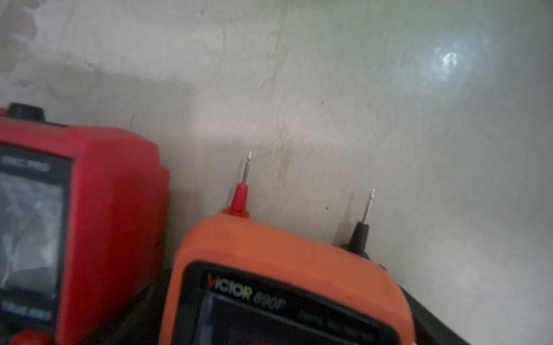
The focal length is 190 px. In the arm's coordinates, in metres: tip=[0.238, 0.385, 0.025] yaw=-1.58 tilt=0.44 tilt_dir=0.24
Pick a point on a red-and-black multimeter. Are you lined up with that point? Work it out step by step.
Red-and-black multimeter: pixel (85, 178)
Going straight down, the gripper lands at: (276, 268)
Offset right in the picture ≈ -0.057 m
Offset up in the picture ≈ 0.049 m
Picture right, in the arm's axes = (cos(yaw), sin(yaw)) = (cos(-1.58), sin(-1.58)) = (-0.009, -1.000)
Picture up, in the arm's axes = (-sin(yaw), cos(yaw)) = (1.000, -0.009)
Move = offset right · picture right + offset up · picture up = -0.057 · (-0.009, -1.000) + 0.049 · (1.000, -0.009) = (0.050, 0.057) m
New position = tip + move = (0.238, 0.385) + (0.050, 0.057) = (0.288, 0.442) m
Distance to move = √(0.050² + 0.057²) = 0.076 m
Lined up (within 0.02 m)? 0.076 ≥ 0.02, so no
